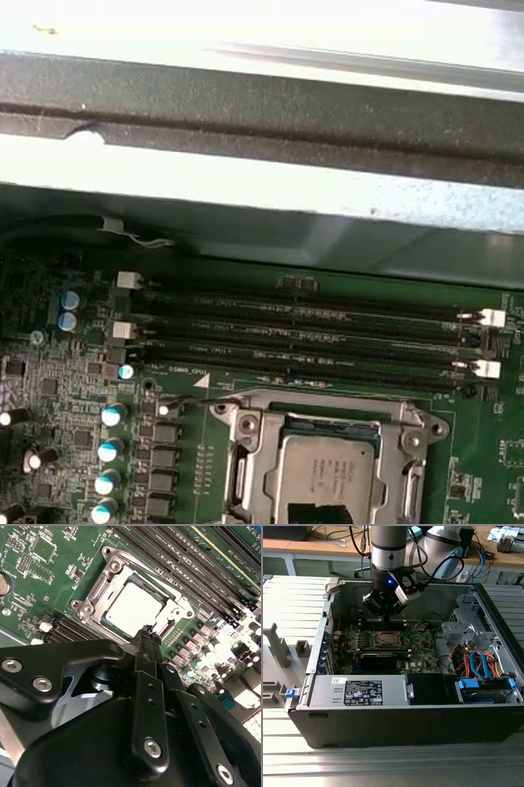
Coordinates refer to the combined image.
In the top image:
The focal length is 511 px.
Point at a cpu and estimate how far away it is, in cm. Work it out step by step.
Location: (321, 483)
Opposite edges: (277, 483), (371, 488)
Apparent size = √((371 − 277)² + (488 − 483)²) = 94 px
Real size ≈ 4.0 cm
Depth = focal length × real size ÷ apparent size = 511 × 4.0 ÷ 94 = 21.7 cm
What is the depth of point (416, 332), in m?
0.218
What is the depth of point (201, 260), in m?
0.219
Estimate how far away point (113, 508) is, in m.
0.217
